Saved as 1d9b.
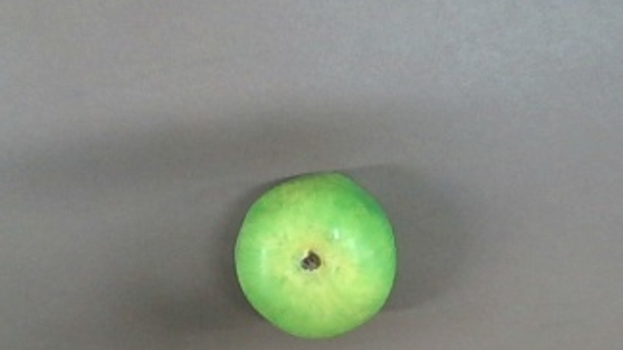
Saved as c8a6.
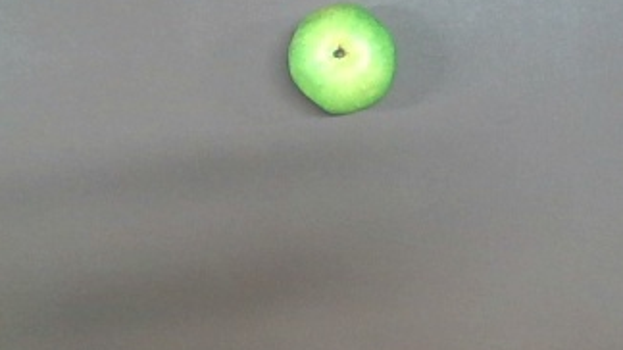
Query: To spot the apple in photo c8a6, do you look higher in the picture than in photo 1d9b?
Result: yes
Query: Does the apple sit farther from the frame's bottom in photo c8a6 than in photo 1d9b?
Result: yes
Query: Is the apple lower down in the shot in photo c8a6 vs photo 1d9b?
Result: no
